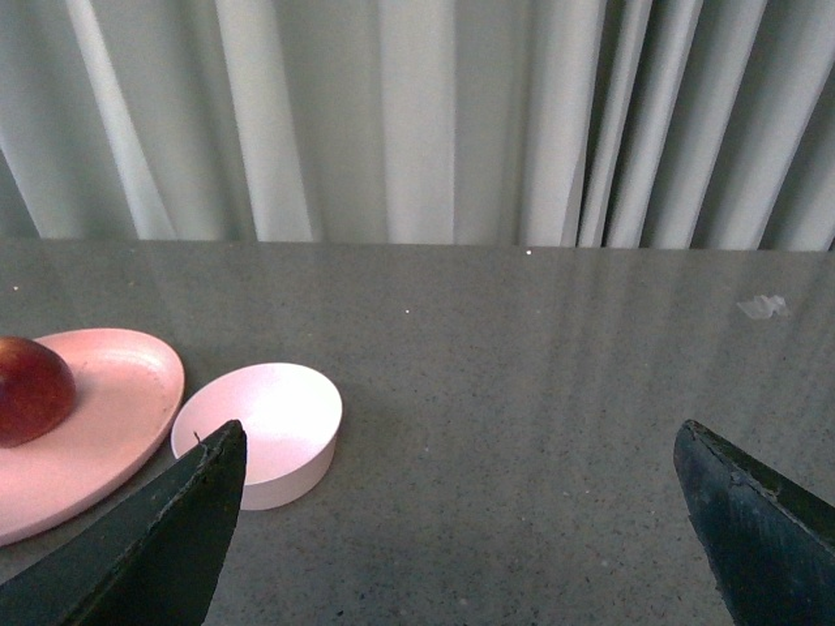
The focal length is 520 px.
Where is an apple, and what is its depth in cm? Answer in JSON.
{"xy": [30, 389], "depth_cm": 39.9}
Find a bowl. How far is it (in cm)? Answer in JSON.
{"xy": [262, 432], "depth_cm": 42.2}
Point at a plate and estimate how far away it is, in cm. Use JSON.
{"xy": [116, 403], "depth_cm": 45.3}
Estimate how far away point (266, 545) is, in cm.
34.1
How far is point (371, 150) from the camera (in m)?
0.678
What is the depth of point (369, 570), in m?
0.328
